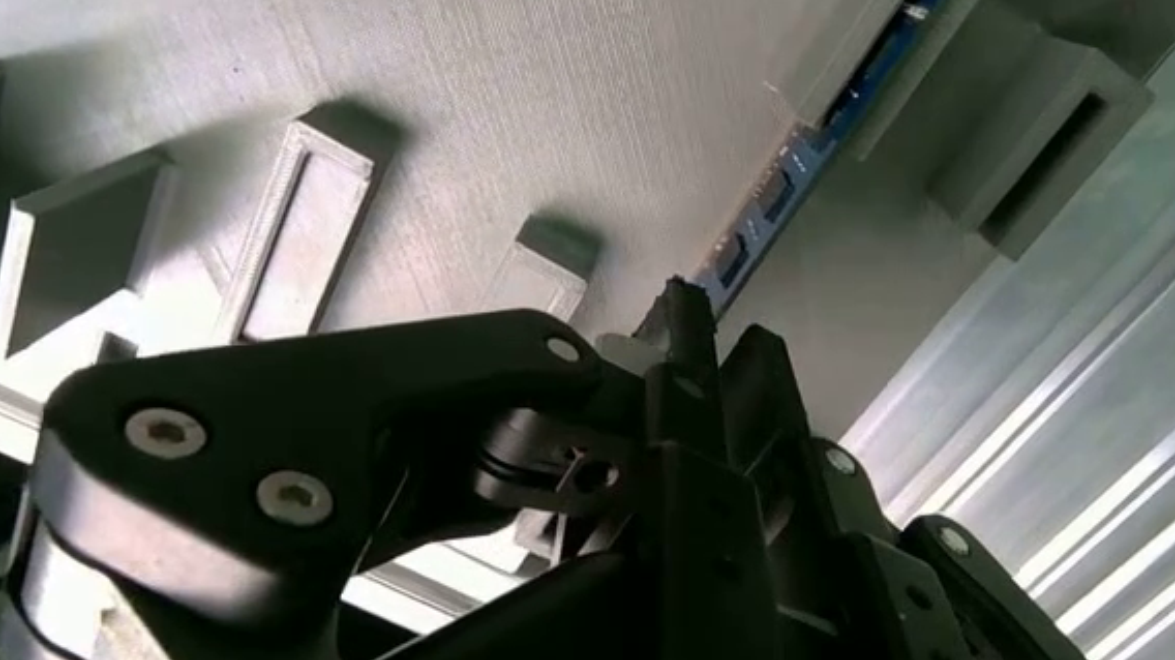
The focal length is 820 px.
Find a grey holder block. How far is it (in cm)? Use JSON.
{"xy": [1072, 106], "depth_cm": 13.7}
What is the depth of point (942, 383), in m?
0.20
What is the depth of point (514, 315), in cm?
11.9
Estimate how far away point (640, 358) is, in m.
0.13
